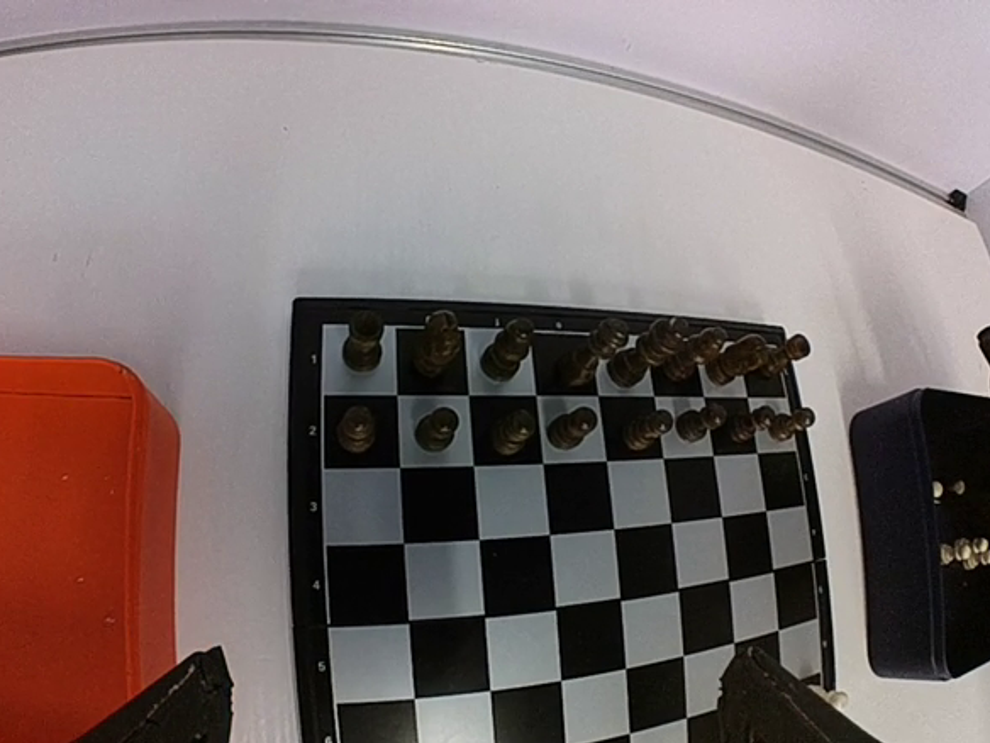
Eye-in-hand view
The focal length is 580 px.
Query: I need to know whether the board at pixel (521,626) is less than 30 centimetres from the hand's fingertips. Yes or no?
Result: Yes.
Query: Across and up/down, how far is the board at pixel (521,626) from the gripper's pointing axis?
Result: Right by 1.8 centimetres, then down by 9.8 centimetres.
